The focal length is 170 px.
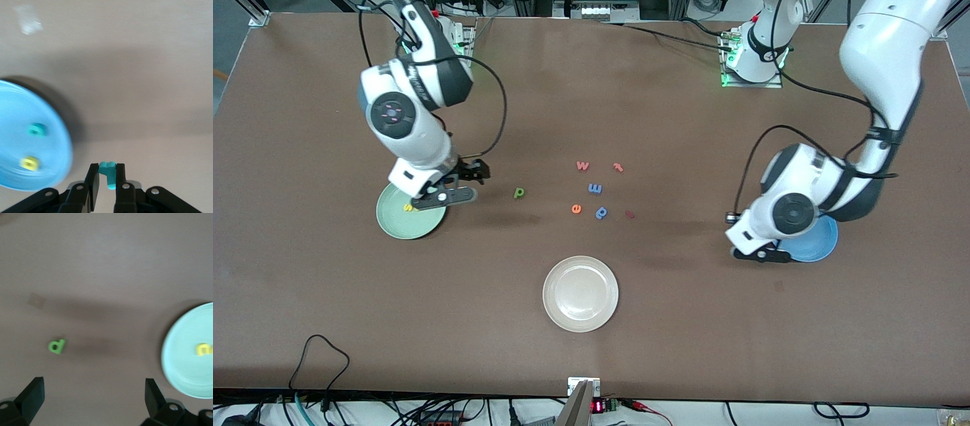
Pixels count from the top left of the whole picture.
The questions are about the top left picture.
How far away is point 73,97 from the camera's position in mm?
246

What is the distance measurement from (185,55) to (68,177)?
0.887 ft

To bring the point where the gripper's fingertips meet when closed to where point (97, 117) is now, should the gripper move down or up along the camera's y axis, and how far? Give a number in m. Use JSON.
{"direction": "up", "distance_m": 0.048}

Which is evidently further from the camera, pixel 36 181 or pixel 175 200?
pixel 36 181

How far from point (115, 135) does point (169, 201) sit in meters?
0.164

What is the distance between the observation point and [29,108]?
0.262 metres

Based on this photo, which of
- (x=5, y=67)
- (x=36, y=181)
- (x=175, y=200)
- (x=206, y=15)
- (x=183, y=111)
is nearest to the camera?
(x=175, y=200)

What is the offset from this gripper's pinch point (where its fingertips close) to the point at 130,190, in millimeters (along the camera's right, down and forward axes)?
(15, -9, -53)

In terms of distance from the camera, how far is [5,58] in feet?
0.797

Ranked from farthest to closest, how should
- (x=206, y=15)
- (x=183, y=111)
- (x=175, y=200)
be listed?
(x=183, y=111)
(x=206, y=15)
(x=175, y=200)

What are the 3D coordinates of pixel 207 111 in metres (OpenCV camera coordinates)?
(0.134, 0.006, 0.218)

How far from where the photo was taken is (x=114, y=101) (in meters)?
0.237

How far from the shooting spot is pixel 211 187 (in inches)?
10.32

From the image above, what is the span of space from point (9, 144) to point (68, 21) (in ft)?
0.730

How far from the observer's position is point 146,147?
25.6 cm

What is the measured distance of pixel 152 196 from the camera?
0.102 metres

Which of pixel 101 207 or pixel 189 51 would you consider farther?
pixel 101 207

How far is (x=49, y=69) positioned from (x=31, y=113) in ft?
0.247

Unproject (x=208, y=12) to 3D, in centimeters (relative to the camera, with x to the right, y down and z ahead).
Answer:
(10.9, -10.2, 17.7)

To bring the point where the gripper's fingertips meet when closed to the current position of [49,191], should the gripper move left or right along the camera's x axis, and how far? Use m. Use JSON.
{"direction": "left", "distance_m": 0.038}

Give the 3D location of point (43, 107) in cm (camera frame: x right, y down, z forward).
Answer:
(-9.0, 0.1, 25.4)

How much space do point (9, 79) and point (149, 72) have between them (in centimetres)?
19.7

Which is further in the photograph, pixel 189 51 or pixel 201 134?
pixel 201 134

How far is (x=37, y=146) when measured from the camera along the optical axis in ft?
0.947

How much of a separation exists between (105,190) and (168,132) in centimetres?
15.9

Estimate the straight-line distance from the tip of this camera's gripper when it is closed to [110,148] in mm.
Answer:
105

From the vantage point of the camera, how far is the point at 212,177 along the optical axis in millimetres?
255
